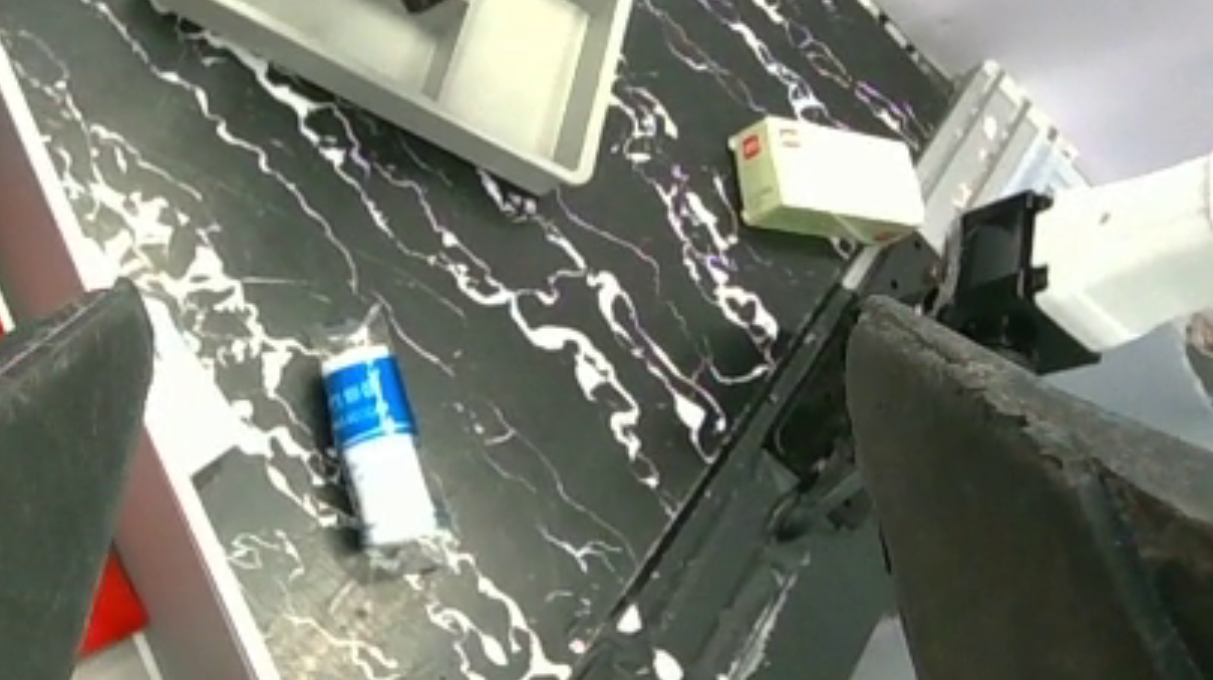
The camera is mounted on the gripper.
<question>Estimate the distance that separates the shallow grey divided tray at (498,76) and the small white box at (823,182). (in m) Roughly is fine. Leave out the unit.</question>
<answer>0.20</answer>
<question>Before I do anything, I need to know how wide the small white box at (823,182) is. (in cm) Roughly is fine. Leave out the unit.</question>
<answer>6</answer>
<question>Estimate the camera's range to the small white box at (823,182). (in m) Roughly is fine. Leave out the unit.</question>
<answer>0.68</answer>
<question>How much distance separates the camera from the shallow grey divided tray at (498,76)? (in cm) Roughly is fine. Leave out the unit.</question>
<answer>64</answer>
